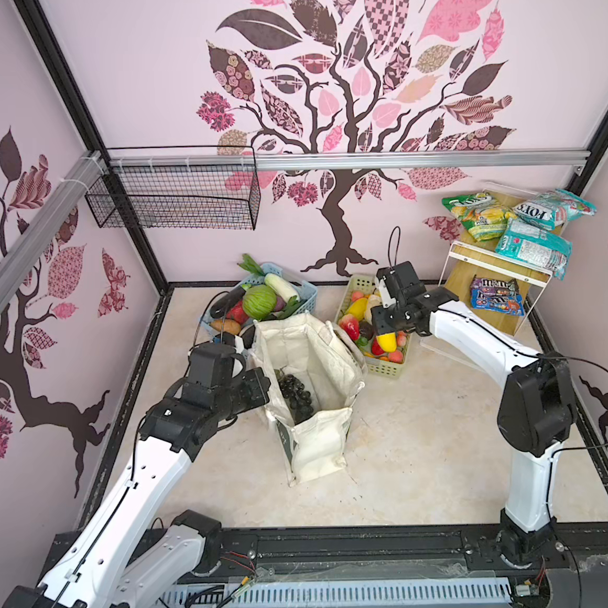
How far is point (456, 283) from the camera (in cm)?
101.0
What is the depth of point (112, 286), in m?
0.993
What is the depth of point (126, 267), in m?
1.043
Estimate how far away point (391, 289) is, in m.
0.760
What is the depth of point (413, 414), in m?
0.955
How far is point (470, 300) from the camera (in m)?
0.953
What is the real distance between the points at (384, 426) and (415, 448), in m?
0.089
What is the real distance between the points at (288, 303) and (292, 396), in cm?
29.2
